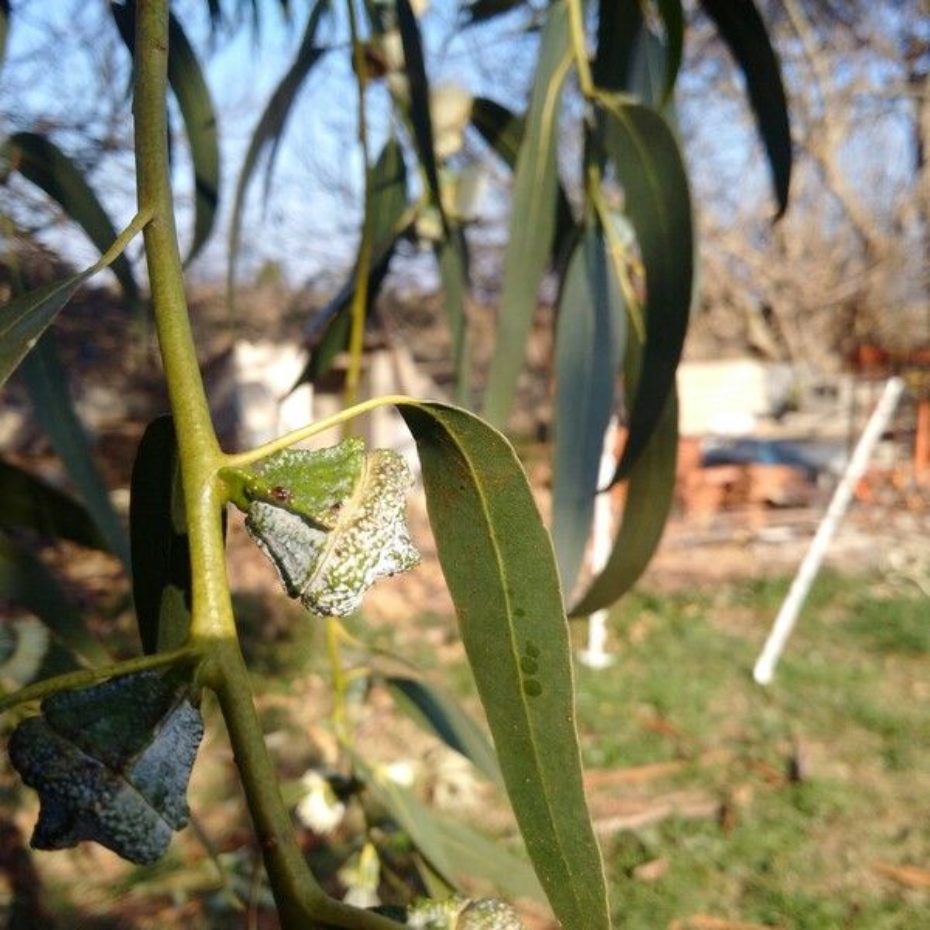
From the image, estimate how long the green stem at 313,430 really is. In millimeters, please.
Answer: 26mm.
